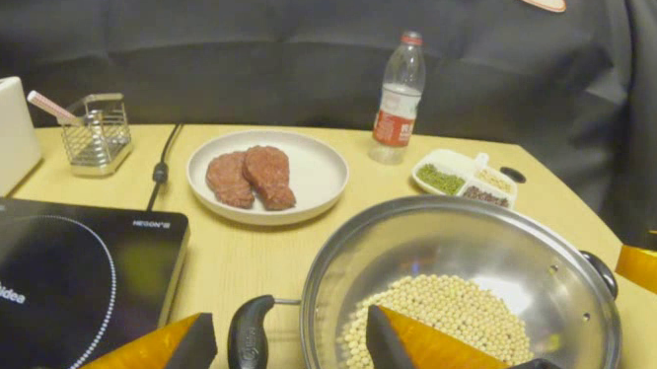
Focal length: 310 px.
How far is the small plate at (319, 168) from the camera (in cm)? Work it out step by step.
Actual span: about 20.9 cm
Edge pixels: (187, 177), (347, 177)
Apparent span = 347 - 187 = 160 px
Distance from the camera = focal length * actual span / apparent span = 310 * 20.9 / 160 = 40.5 cm
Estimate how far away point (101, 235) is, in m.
0.237
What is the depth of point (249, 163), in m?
0.404
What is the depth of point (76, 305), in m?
0.172
